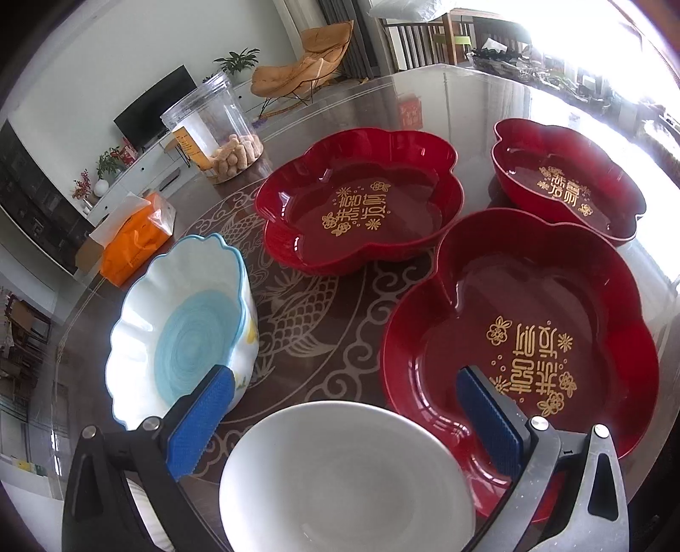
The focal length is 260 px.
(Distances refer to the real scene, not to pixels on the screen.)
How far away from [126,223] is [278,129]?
309 mm

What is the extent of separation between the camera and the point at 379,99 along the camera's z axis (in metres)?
0.367

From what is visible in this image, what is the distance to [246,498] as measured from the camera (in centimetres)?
9.4

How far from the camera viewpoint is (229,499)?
0.087 m

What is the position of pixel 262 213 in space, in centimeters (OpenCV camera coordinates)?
(-6.8, -6.6, 20.5)

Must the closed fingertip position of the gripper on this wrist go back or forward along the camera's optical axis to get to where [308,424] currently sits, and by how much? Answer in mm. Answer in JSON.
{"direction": "back", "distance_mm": 27}

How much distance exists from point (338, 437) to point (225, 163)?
1.215 feet

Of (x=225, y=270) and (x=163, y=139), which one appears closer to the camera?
(x=225, y=270)

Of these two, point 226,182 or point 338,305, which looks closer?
point 338,305

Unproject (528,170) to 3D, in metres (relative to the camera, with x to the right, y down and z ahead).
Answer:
(0.187, -0.124, 0.195)

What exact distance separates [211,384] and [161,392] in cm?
15.4

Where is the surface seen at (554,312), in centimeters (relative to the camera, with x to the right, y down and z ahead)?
(13.9, 1.3, 13.0)

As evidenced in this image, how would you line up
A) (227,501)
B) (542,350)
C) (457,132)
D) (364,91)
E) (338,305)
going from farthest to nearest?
(364,91) > (457,132) > (338,305) > (542,350) > (227,501)

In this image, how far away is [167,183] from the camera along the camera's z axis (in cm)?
187.4

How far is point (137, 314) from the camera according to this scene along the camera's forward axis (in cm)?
20.0

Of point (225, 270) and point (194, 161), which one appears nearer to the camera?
point (225, 270)

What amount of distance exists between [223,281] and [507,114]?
1.443 ft

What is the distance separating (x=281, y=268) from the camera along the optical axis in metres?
0.222

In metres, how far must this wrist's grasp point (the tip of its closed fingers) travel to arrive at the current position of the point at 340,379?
0.037

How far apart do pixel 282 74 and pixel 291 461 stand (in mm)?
2182

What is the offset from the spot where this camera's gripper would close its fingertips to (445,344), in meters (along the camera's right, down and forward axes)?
(0.060, -0.004, 0.014)

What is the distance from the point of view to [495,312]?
14.4 centimetres

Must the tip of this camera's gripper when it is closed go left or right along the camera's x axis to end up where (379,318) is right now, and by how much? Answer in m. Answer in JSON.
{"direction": "right", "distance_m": 0.024}

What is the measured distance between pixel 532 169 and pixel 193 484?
0.426 meters

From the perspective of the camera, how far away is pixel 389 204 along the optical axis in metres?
0.215

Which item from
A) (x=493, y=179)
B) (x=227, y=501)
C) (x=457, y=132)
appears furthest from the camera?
(x=457, y=132)

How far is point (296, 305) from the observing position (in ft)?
0.650
